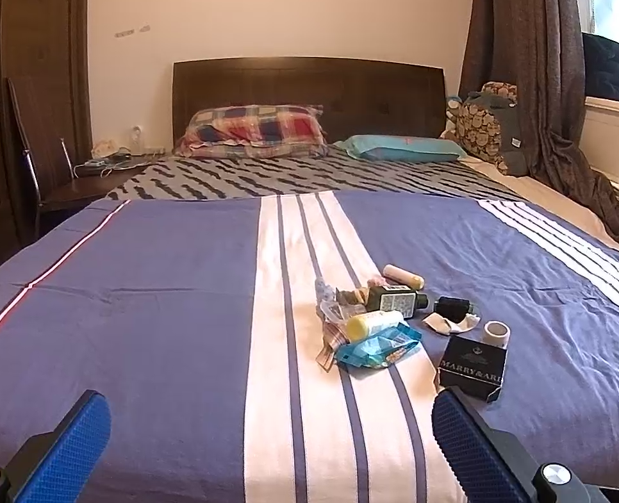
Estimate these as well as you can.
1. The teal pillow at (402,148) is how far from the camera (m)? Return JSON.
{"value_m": 1.74}
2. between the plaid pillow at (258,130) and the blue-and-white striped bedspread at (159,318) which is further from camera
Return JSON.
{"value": "plaid pillow"}
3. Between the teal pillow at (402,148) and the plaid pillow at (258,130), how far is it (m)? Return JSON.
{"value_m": 0.66}
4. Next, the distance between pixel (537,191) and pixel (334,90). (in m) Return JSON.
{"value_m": 1.17}
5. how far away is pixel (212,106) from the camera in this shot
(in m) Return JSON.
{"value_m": 1.98}
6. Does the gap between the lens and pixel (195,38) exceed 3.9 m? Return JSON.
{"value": false}
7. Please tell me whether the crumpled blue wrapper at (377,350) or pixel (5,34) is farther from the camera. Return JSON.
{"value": "pixel (5,34)"}
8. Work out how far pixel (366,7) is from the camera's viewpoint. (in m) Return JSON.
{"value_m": 1.90}
